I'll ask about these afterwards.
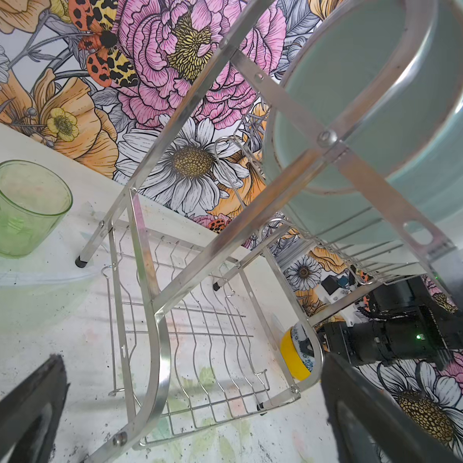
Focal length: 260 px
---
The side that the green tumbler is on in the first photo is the left.
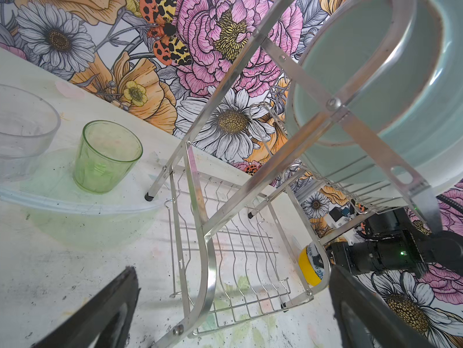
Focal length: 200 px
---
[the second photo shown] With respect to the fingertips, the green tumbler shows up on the left side of the frame.
